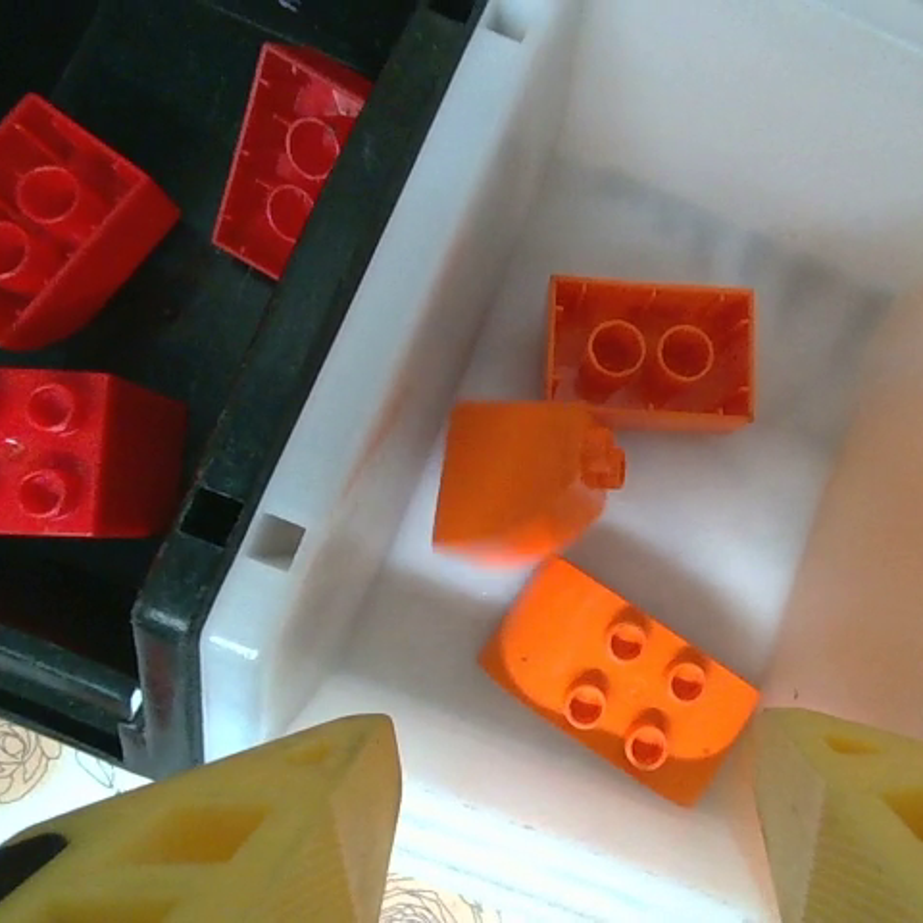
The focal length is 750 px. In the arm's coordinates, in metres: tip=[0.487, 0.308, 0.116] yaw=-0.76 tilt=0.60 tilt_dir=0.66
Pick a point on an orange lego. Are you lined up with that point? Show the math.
Orange lego: at (604, 672)
Going straight down, the gripper lands at: (542, 674)
Error right in the picture ≈ 0.014 m
Error up in the picture ≈ 0.000 m
Picture right, in the arm's axes = (cos(yaw), sin(yaw)) = (cos(-0.76), sin(-0.76)) = (0.725, -0.689)
Picture up, in the arm's axes = (-sin(yaw), cos(yaw)) = (0.689, 0.725)
Move = error right · picture right + error up · picture up = 0.014 · (0.725, -0.689) + 0.000 · (0.689, 0.725) = (0.010, -0.010) m
Target = tip + move = (0.487, 0.308) + (0.010, -0.010) = (0.497, 0.298) m
Distance to move = √(0.010² + (-0.010)²) = 0.014 m
Lined up (within 0.02 m)? 0.014 < 0.02, so yes
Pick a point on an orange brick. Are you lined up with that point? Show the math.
Orange brick: at (531, 466)
Going straight down, the gripper lands at: (542, 674)
Error right in the picture ≈ -0.003 m
Error up in the picture ≈ 0.043 m
Picture right, in the arm's axes = (cos(yaw), sin(yaw)) = (cos(-0.76), sin(-0.76)) = (0.725, -0.689)
Picture up, in the arm's axes = (-sin(yaw), cos(yaw)) = (0.689, 0.725)
Move = error right · picture right + error up · picture up = -0.003 · (0.725, -0.689) + 0.043 · (0.689, 0.725) = (0.027, 0.033) m
Target = tip + move = (0.487, 0.308) + (0.027, 0.033) = (0.514, 0.341) m
Distance to move = √(0.027² + 0.033²) = 0.043 m
Lined up (within 0.02 m)? 0.043 ≥ 0.02, so no
